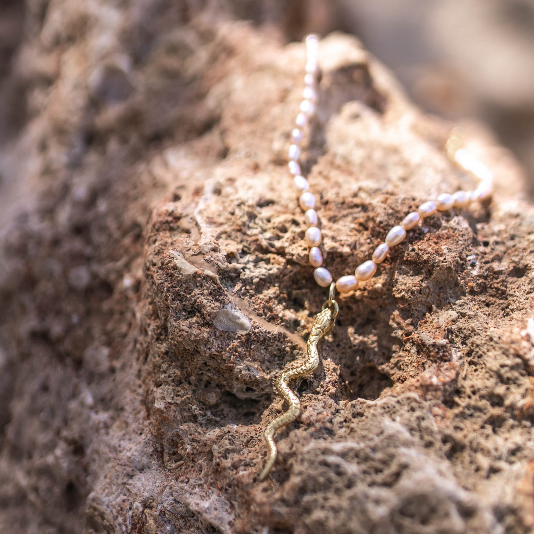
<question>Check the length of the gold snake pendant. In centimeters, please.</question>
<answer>4.4 cm</answer>
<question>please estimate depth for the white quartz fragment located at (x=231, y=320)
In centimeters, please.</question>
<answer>15.5 cm</answer>
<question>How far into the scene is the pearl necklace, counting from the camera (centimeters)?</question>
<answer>16.5 cm</answer>
